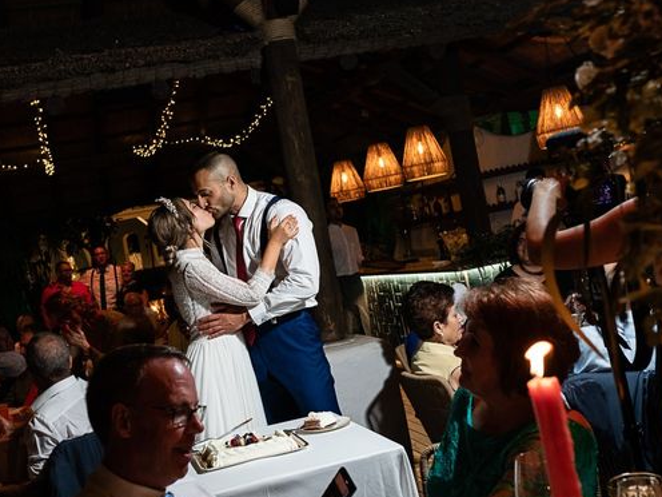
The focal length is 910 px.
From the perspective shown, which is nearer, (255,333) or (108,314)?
(255,333)

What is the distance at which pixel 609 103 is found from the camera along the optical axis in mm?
1004

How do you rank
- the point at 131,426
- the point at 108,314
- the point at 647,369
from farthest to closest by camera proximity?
the point at 108,314 > the point at 647,369 > the point at 131,426

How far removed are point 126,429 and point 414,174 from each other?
26.3 feet

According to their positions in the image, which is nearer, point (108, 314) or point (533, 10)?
point (533, 10)

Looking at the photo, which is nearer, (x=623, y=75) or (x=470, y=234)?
(x=623, y=75)

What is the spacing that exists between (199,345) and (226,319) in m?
0.17

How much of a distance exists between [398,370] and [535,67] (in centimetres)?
738

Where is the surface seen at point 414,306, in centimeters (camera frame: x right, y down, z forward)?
(40, 28, 433)

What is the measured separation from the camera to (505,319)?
2.09 meters

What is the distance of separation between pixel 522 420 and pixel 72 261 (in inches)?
671

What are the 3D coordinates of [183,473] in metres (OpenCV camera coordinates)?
(-0.32, 0.48, 1.92)

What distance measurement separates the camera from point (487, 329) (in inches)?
82.8

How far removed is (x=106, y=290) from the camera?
10056mm

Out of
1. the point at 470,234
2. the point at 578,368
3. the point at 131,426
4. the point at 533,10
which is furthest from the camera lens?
the point at 470,234

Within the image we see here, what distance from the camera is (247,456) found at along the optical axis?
3043 mm

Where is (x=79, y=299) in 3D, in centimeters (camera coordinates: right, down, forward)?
(-254, 52, 907)

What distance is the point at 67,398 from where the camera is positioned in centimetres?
399

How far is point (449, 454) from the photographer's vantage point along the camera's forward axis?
2.26m

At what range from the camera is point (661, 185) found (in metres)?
0.99

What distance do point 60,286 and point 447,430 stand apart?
7.97 metres

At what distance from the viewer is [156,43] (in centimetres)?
633

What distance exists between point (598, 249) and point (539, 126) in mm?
7443
